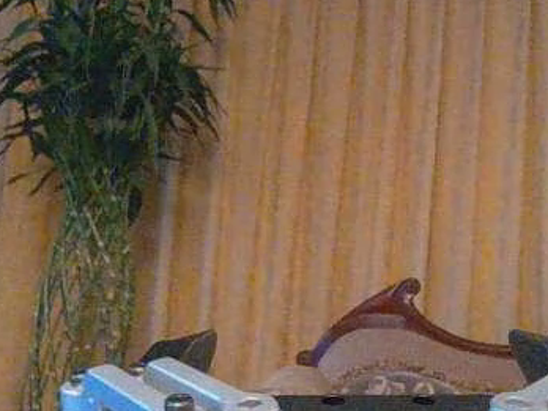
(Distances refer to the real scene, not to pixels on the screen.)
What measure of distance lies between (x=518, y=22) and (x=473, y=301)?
1145 millimetres

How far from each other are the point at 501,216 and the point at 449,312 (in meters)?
0.436

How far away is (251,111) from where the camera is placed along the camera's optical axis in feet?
8.638

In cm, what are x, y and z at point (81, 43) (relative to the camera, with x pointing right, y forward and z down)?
(-57.7, 191.8, -49.0)

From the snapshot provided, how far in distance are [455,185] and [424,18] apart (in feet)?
2.316

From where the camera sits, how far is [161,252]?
104.93 inches

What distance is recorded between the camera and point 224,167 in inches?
103.98

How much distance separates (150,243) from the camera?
2.678 m

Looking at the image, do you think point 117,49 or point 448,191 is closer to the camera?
point 117,49

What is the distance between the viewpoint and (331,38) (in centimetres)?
258.1

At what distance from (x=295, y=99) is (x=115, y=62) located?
33.91 inches

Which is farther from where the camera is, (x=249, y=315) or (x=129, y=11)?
(x=249, y=315)

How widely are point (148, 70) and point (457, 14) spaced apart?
4.248 feet

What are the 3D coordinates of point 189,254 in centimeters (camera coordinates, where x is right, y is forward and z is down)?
(-34.7, 264.5, 20.4)

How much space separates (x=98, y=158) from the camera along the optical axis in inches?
78.70

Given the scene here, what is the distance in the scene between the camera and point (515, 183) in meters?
2.385

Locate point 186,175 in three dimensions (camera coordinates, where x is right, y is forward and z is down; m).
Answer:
(-0.364, 2.670, -0.127)

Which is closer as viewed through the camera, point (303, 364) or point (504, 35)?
point (303, 364)

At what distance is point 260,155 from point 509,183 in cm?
102.3

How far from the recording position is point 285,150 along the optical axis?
2591 mm

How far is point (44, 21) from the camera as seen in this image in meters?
1.933
